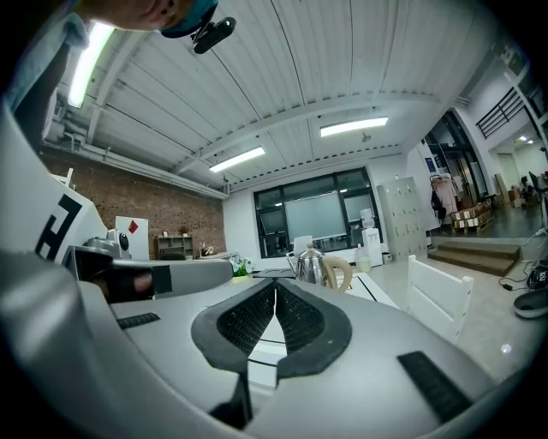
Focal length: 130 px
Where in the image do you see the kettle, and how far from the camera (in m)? (314, 268), 0.39 m
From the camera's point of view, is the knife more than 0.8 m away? no knife visible
